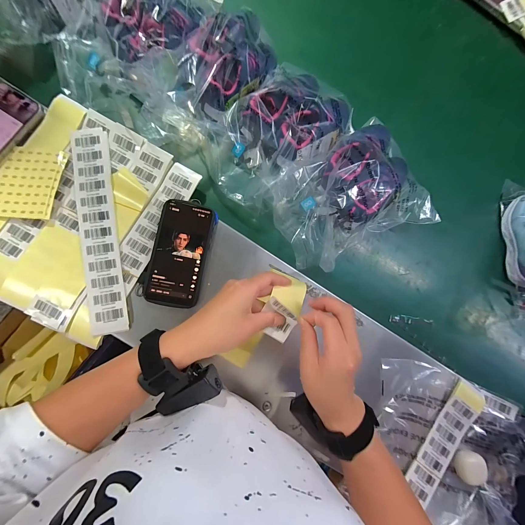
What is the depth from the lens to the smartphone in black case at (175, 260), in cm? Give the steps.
Edge pixels: (192, 202), (167, 306)
Physical size across the line of sight ≈ 17.2 cm
Size in the image = √((192 - 167)² + (306 - 202)²) = 107 px
Focal length ≈ 240 px
Distance = focal length × physical size / size in the image = 240 × 17.2 / 107 = 38.6 cm
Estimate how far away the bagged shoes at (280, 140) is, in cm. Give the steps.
Edge pixels: (217, 191), (327, 85)
Physical size across the line of sight ≈ 27.1 cm
Size in the image = √((327 - 217)² + (191 - 85)²) = 153 px
Distance = focal length × physical size / size in the image = 240 × 27.1 / 153 = 42.5 cm
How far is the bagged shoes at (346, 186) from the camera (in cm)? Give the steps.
Edge pixels: (277, 227), (406, 162)
Physical size across the line of sight ≈ 25.7 cm
Size in the image = √((406 - 277)² + (227 - 162)²) = 144 px
Distance = focal length × physical size / size in the image = 240 × 25.7 / 144 = 42.8 cm
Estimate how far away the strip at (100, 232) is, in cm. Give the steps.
Edge pixels: (87, 128), (110, 333)
Physical size across the line of sight ≈ 32.3 cm
Size in the image = √((110 - 87)² + (333 - 128)²) = 206 px
Distance = focal length × physical size / size in the image = 240 × 32.3 / 206 = 37.6 cm
